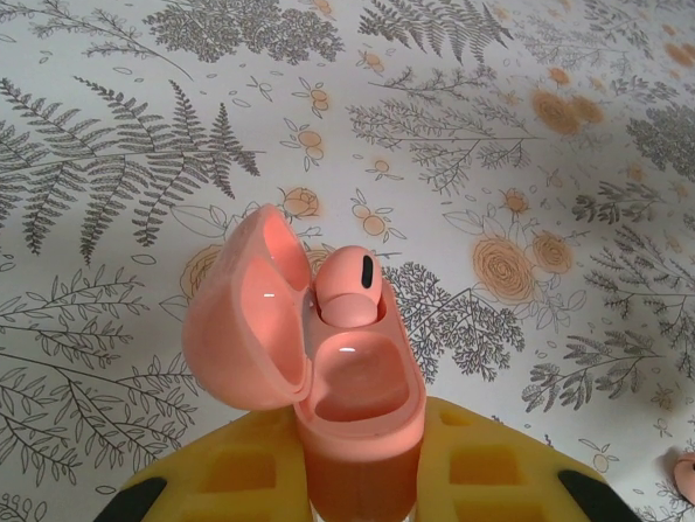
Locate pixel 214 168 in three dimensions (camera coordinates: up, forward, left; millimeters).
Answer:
(45, 220, 64)

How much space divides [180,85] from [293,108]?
61 mm

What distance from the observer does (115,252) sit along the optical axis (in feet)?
0.60

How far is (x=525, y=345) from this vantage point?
23.0 centimetres

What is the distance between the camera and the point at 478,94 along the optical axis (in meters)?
0.33

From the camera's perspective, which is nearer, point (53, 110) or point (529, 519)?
point (529, 519)

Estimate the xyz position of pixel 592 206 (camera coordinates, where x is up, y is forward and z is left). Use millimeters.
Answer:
(38, 308, -168)

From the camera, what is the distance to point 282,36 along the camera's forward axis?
0.29 meters

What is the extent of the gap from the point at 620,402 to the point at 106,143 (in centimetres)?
28.3

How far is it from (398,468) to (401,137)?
9.26 inches

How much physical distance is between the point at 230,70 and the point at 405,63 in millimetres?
127

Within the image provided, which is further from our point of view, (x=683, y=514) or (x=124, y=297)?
(x=683, y=514)

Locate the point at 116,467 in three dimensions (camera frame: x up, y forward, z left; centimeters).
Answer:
(-6.8, 15.0, 7.6)

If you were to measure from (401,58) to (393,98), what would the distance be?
0.04 meters

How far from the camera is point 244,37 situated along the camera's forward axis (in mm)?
273

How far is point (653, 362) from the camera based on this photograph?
10.02 inches

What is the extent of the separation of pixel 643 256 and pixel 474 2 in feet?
0.85

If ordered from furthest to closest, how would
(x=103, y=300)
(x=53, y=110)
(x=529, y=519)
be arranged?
(x=53, y=110) → (x=103, y=300) → (x=529, y=519)

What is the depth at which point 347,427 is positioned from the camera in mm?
67

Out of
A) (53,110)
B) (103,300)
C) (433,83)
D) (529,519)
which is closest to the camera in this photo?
(529,519)

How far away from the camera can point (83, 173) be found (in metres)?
0.20

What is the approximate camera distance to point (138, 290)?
0.592 ft

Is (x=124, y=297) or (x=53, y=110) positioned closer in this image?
(x=124, y=297)
